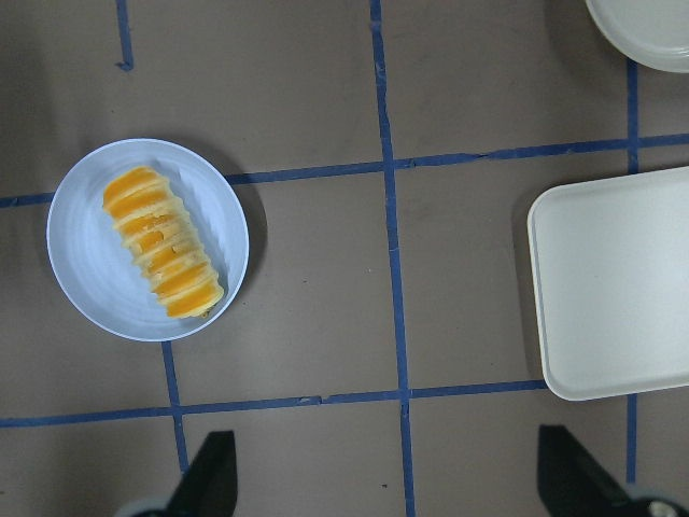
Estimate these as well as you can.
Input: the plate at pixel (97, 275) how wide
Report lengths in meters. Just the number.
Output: 0.199
